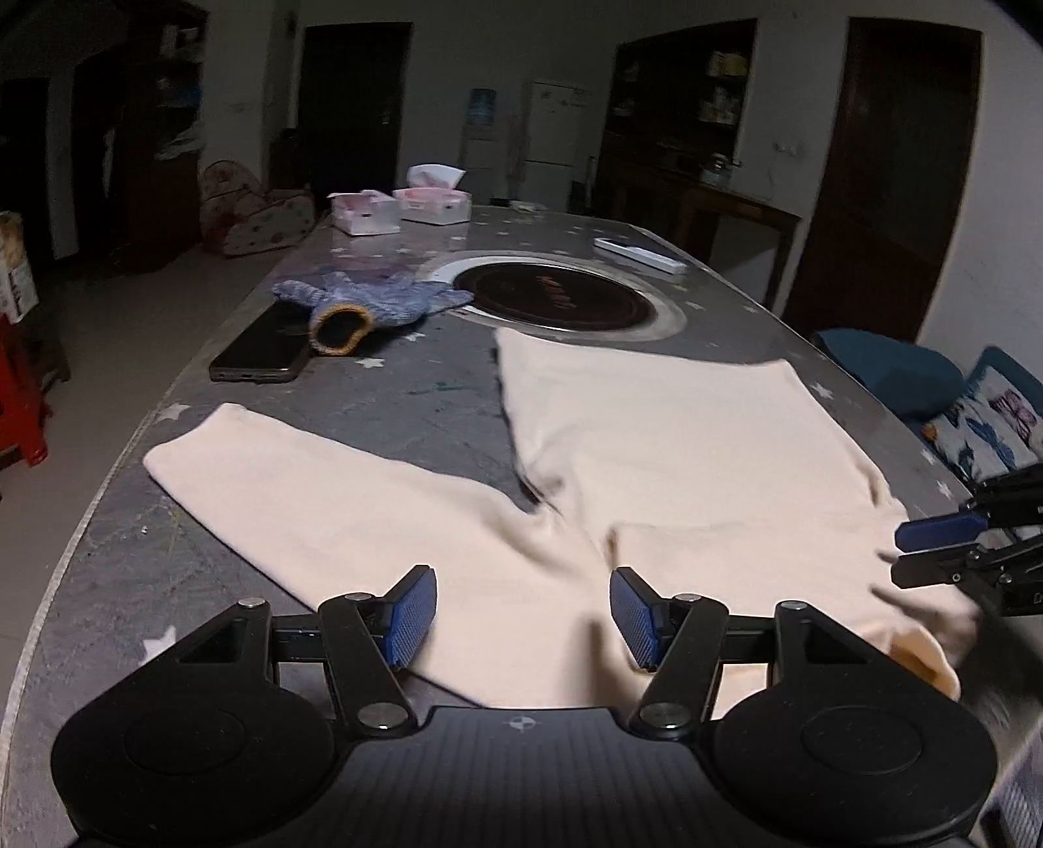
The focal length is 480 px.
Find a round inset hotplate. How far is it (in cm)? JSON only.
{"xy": [555, 301], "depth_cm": 51.3}
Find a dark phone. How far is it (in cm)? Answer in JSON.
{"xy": [268, 346], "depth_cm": 33.0}
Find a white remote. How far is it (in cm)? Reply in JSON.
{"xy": [639, 255], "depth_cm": 70.3}
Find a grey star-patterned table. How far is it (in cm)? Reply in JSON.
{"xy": [418, 405], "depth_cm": 30.4}
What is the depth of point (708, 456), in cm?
28.9
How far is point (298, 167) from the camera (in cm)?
343.8
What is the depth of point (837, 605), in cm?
19.5
